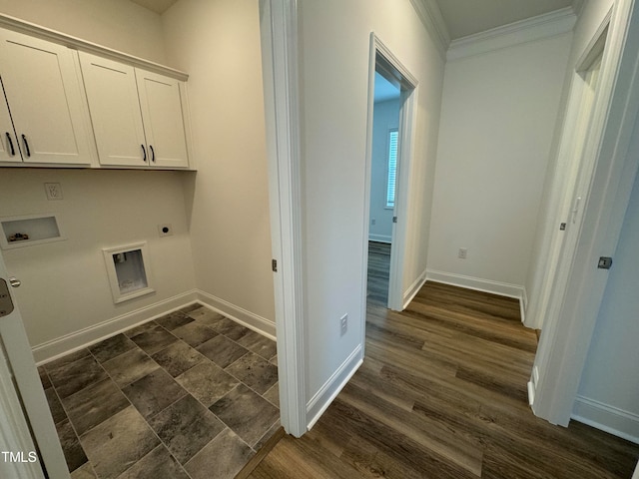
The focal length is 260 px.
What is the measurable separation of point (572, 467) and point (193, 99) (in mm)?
3454

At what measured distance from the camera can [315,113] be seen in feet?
3.81

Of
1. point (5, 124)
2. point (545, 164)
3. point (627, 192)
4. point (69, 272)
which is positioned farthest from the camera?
point (545, 164)

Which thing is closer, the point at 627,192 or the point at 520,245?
the point at 627,192

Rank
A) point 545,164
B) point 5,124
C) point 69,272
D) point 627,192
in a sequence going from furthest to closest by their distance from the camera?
point 545,164, point 69,272, point 5,124, point 627,192

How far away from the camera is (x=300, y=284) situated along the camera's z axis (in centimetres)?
119

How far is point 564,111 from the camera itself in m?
2.15

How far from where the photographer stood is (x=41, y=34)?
1.56m

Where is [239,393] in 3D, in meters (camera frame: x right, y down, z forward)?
(-0.53, 1.02, 1.68)

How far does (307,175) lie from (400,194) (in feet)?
5.01

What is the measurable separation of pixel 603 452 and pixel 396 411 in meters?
1.01

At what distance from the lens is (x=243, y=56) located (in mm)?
1817

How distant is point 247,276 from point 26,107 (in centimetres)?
178

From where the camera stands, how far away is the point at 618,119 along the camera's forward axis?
1.13 meters

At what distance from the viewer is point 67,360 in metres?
1.97

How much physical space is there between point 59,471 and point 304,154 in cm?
137

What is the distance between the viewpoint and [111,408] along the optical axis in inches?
61.6

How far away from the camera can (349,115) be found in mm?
1404

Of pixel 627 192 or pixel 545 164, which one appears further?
pixel 545 164

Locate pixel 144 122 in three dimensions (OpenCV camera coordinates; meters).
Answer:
(-1.42, -0.95, 2.06)

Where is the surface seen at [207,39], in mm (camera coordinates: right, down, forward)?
(-878, -1566, 1995)

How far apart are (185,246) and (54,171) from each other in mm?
1146

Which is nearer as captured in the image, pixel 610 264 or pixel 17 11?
pixel 610 264
